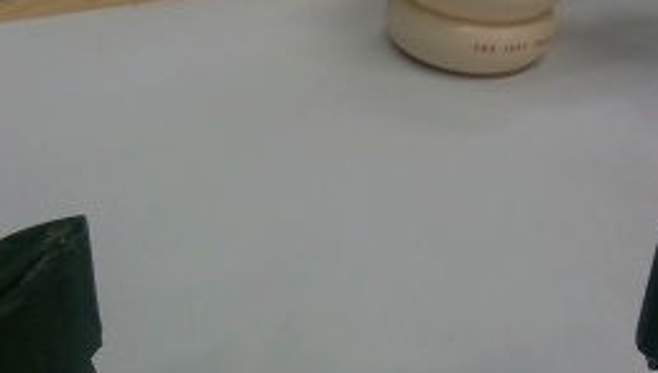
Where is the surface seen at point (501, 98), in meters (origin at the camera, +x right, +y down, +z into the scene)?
(0.094, -0.048, 0.310)

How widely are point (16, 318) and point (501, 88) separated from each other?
0.30 meters

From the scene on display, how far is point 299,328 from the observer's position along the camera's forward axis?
0.19 m

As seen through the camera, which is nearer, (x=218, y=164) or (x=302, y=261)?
(x=302, y=261)

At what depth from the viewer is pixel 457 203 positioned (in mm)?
243

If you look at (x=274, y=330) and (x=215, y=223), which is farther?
(x=215, y=223)

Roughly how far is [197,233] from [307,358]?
71 millimetres

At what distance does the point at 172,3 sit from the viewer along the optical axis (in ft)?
1.26

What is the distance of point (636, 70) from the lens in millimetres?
344

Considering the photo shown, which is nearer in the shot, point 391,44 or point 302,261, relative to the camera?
point 302,261

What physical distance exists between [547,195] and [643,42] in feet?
0.64

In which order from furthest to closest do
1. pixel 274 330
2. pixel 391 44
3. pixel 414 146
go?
1. pixel 391 44
2. pixel 414 146
3. pixel 274 330

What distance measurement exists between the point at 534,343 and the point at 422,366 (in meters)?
0.04

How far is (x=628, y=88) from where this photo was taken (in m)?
0.33

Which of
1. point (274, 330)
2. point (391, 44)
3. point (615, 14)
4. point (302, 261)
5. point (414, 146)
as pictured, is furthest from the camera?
point (615, 14)

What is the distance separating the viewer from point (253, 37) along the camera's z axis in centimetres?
35.2

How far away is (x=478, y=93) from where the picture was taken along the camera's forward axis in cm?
31.3

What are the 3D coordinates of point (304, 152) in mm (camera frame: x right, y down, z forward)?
(-12, -16, 264)

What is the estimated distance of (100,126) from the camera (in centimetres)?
27.0

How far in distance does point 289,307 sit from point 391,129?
0.12 m

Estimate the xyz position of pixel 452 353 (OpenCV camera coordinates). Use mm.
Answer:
(42, 56, 184)

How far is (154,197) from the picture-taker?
0.23m

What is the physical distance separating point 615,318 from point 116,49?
296 mm
